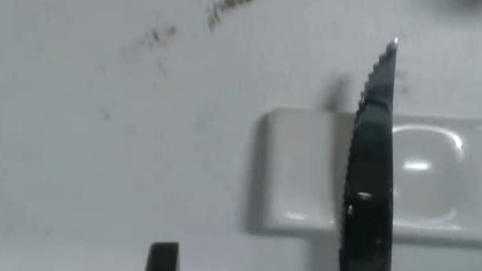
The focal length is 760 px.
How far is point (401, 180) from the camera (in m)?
0.25
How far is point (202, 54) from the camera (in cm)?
26.6
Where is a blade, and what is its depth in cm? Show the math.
Pixel: (367, 235)
Opposite edges: (341, 210), (392, 212)
Size in pixels = √((392 − 341)² + (212 − 210)²) = 51 px
True size ≈ 1.6 cm
Distance = focal length × true size / size in pixels = 760 × 1.6 / 51 = 23.8 cm
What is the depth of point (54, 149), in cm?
26.0
